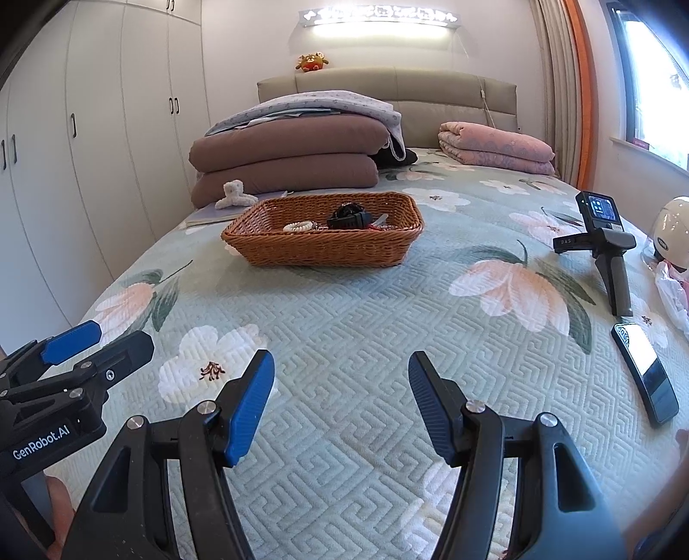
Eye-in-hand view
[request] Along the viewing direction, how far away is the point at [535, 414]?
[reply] About 164 millimeters.
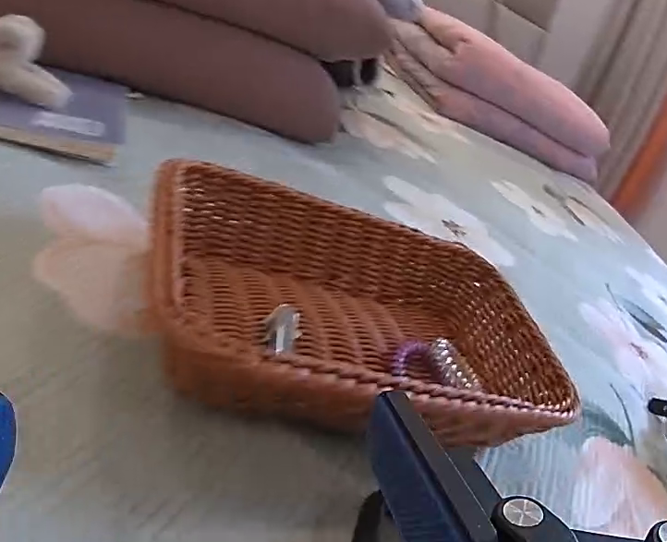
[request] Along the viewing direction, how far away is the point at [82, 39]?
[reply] About 535 millimeters.
